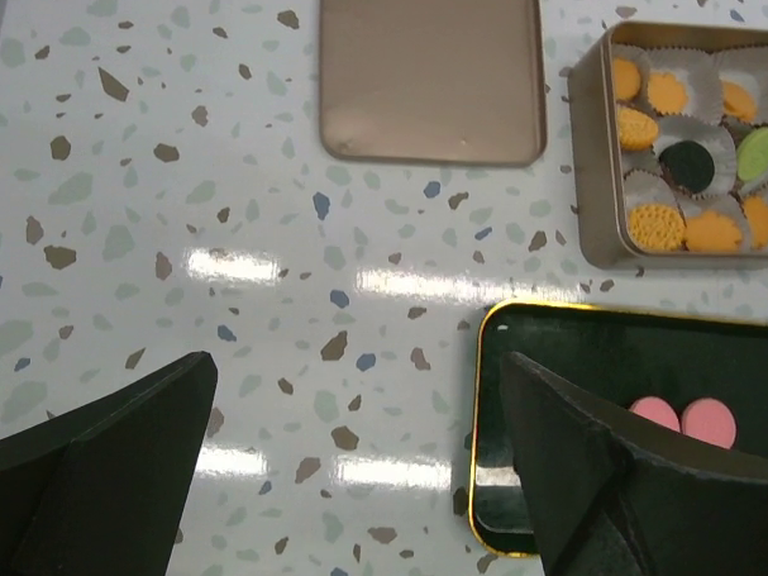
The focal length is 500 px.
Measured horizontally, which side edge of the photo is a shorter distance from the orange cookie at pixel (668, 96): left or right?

Right.

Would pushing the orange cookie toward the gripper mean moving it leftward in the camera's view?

Yes.

